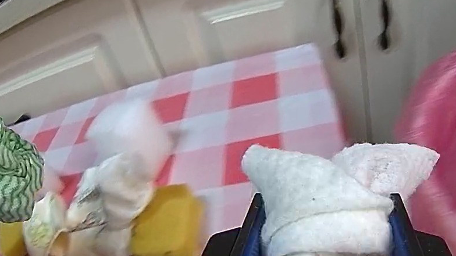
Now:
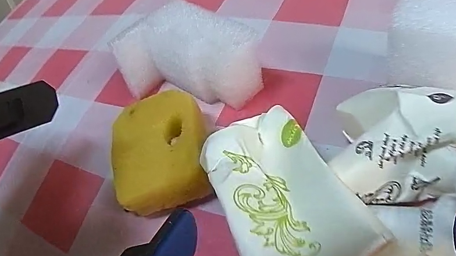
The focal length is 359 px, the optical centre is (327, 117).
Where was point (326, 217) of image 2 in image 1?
[52, 230]
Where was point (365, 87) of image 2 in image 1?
hidden
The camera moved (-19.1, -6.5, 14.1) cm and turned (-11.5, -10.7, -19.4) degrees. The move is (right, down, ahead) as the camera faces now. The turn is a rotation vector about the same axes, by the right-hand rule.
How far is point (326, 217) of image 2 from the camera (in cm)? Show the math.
Match in image 1: (52, 230)
Lens distortion: too large to triangulate
Estimated depth ~ 12.6 cm
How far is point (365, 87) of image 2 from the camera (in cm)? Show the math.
Match in image 1: hidden, so can't triangulate
Estimated depth ~ 23.4 cm
